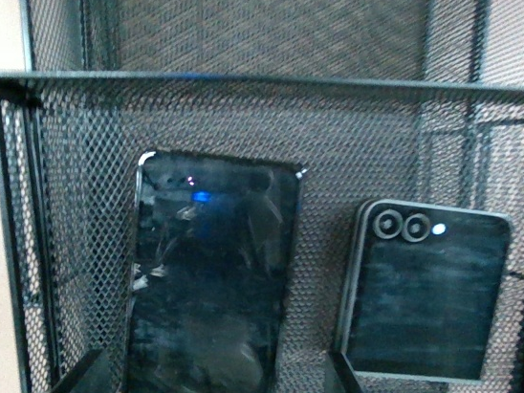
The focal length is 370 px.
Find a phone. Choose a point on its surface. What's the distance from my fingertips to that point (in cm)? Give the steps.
Where the fingertips would meet: at (219, 360), depth ~ 16.4 cm
Phone: at (217, 215), depth ~ 15.6 cm
Forward = object depth - fingertip depth = 15.6 - 16.4 = -0.8 cm
Right of the fingertips ~ 0.0 cm
Down from the fingertips ~ -6.4 cm
Total distance = sqrt(forward**2 + right**2 + down**2) = sqrt((-0.8)**2 + 0.0**2 + (-6.4)**2) = 6.4 cm
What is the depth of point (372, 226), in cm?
16.3
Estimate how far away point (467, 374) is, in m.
0.175
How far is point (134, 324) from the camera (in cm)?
16.0
